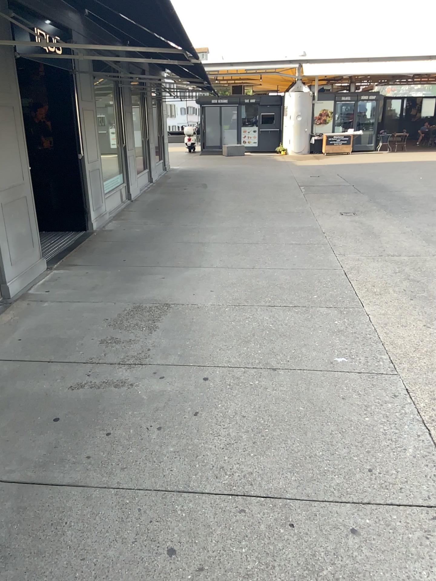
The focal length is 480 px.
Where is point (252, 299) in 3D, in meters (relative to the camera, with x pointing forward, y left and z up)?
(4.36, -0.31, -0.14)

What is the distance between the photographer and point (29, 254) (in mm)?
4746

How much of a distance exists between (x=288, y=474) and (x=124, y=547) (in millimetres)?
784

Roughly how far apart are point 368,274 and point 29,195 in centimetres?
351

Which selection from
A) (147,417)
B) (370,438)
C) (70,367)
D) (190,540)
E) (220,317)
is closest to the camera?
(190,540)

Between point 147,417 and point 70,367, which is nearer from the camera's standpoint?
point 147,417

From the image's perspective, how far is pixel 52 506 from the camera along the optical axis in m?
2.05

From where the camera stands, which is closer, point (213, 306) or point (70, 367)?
point (70, 367)

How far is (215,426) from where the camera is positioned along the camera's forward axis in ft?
8.47

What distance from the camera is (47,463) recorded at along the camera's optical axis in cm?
231

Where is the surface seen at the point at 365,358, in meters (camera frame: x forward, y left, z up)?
(3.31, -1.02, -0.51)

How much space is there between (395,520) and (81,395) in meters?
1.81

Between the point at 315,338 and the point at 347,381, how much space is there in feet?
2.10

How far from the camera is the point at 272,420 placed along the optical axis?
264 centimetres

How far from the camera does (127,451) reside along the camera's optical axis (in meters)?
2.38

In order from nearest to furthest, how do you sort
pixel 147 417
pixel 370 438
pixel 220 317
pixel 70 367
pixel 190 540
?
pixel 190 540
pixel 370 438
pixel 147 417
pixel 70 367
pixel 220 317

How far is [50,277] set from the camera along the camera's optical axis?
4961mm

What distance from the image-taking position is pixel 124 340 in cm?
363

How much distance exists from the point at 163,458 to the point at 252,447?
1.45 feet

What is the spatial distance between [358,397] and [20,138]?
154 inches

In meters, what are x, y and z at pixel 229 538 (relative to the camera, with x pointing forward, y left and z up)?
(1.88, -0.05, -0.99)

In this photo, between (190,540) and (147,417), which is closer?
(190,540)

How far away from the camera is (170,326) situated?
12.6ft
